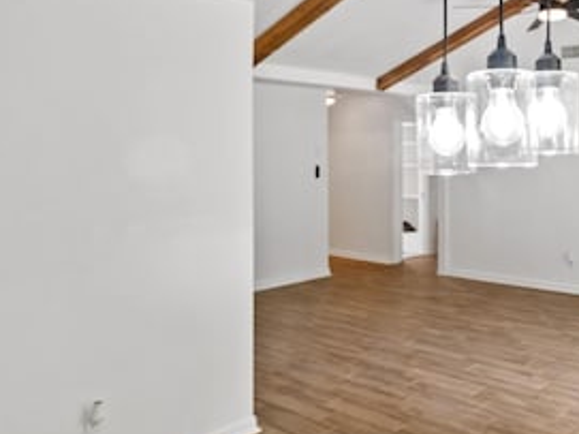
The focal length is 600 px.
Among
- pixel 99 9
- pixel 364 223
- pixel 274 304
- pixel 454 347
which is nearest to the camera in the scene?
pixel 99 9

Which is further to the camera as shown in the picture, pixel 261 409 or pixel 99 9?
pixel 261 409

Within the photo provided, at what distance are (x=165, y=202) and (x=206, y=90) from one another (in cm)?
63

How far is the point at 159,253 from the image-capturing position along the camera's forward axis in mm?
3349

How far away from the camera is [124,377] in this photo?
332cm

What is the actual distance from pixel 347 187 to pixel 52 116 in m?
6.45

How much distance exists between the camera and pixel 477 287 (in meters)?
7.04

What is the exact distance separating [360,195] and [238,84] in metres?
5.61

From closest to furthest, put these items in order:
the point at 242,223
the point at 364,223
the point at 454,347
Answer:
the point at 242,223, the point at 454,347, the point at 364,223

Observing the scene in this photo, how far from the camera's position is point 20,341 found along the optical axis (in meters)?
3.01

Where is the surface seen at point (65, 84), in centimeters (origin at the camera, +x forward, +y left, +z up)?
(297, 97, 62)

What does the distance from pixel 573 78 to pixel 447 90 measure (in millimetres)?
340

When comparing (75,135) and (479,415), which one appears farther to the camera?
(479,415)

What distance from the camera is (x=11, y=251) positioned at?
2.94 meters

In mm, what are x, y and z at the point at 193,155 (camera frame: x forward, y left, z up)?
(3414, 481, 347)

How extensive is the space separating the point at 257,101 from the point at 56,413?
15.8 feet

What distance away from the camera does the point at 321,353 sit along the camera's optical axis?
505 cm

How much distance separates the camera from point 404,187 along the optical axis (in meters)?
9.40

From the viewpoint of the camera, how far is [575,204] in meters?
6.30

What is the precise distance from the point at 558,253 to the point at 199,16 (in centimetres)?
505

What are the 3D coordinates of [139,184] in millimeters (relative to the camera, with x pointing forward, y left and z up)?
(3245, 699, 179)

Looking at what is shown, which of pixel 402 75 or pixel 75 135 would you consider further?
pixel 402 75

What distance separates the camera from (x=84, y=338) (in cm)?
317
